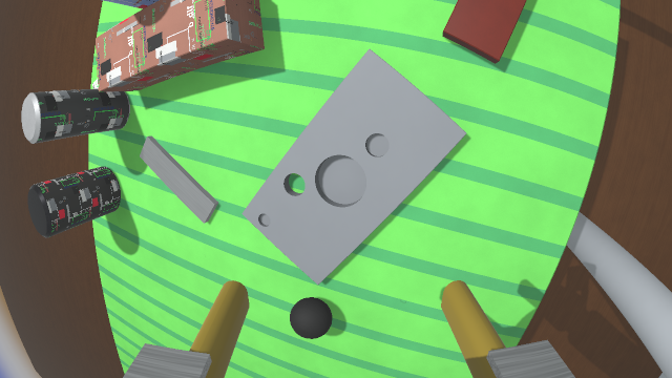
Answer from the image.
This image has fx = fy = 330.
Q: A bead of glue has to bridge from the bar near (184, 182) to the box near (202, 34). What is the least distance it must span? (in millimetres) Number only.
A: 58
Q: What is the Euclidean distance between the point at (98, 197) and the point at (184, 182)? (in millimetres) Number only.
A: 136
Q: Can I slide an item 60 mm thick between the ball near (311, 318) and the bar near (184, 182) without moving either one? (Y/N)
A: Y
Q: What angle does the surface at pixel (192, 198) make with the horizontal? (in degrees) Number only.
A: 0
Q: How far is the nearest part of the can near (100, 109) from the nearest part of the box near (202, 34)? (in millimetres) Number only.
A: 18
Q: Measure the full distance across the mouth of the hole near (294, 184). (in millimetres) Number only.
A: 21
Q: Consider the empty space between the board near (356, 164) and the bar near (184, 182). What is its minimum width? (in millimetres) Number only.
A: 36
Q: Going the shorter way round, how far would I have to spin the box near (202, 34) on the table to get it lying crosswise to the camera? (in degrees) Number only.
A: 8
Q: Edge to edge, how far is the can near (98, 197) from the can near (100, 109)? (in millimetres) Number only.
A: 58
